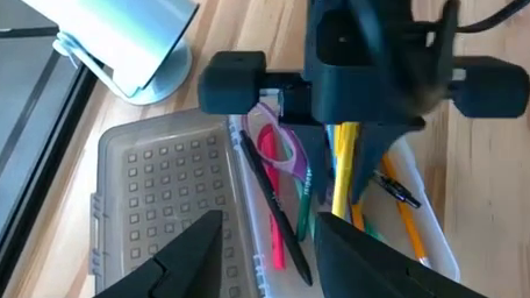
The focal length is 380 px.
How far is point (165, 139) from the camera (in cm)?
41.2
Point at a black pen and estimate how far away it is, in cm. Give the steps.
Pixel: (246, 144)
Opposite edges: (241, 130), (311, 285)
Size in the image = sqrt((311 - 241)**2 + (285 - 130)**2) = 170 px
Physical size ~ 15.4 cm
Distance from the camera = focal length * physical size / size in the image = 380 * 15.4 / 170 = 34.4 cm
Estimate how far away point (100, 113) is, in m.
0.46
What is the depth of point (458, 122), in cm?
32.0
